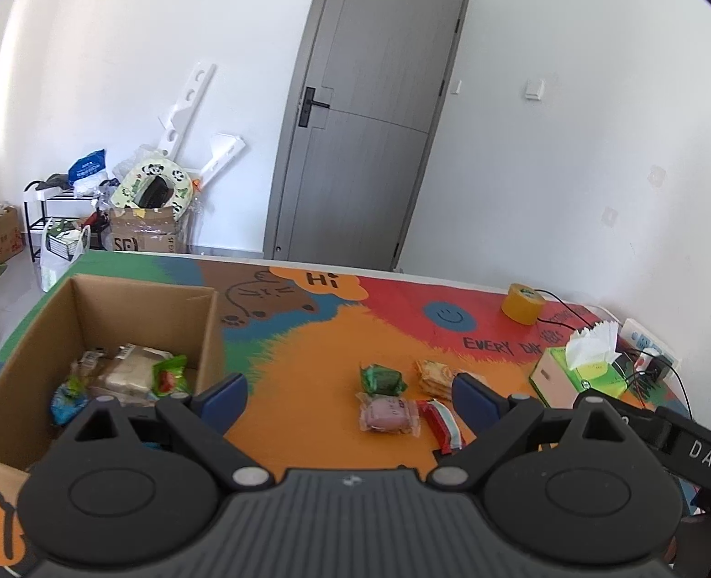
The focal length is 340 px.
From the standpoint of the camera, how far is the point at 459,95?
1560mm

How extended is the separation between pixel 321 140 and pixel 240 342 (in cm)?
161.4

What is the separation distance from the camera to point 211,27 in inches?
49.78

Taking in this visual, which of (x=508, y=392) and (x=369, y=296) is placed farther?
(x=369, y=296)

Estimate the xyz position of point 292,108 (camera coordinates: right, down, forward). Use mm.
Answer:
(-334, -958, 1609)

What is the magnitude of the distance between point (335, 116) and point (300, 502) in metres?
1.902

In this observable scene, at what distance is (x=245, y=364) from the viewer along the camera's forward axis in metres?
0.346

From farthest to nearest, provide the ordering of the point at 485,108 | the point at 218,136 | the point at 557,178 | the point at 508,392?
the point at 218,136
the point at 485,108
the point at 557,178
the point at 508,392

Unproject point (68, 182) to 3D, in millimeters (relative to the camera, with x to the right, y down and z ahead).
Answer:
(-1605, -610, 1325)

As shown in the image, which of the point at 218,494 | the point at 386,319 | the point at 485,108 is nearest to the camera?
the point at 218,494

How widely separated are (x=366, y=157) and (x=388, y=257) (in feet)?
2.190

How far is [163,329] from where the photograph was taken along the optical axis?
0.910 feet

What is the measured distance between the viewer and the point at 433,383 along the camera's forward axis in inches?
14.23

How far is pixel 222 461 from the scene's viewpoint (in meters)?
0.062

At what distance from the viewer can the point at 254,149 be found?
1.673m

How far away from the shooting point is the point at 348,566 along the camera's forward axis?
3.8 centimetres

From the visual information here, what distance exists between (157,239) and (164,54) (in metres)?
1.025

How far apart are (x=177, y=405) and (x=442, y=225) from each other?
1.724m

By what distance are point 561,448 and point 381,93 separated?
195.3 cm

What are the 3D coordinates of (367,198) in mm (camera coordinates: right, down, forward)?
(71, -532, 1966)

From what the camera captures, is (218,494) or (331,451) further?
(331,451)

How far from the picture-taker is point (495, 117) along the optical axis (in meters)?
1.270

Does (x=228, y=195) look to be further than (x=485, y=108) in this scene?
Yes
